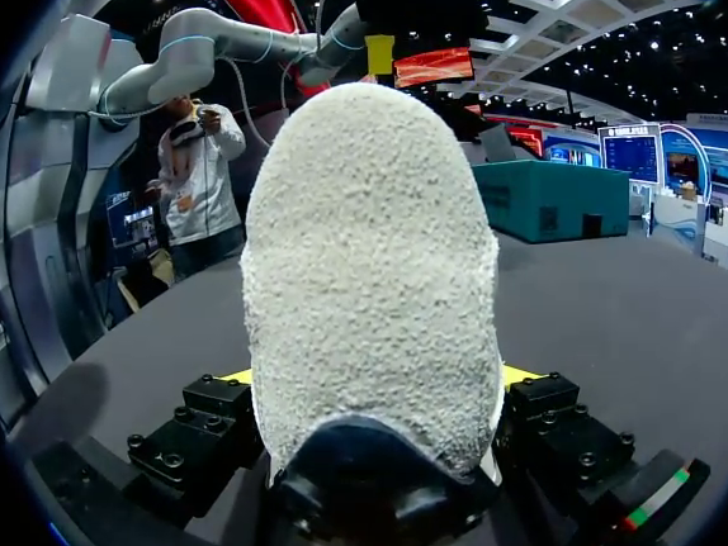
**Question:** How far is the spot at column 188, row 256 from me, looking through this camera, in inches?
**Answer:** Depth: 42.0 in.

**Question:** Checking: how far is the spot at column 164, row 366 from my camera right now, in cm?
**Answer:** It's about 17.0 cm away.

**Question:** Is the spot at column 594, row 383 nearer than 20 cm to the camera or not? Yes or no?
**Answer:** yes

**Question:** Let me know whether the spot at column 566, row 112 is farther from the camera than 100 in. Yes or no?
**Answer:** yes

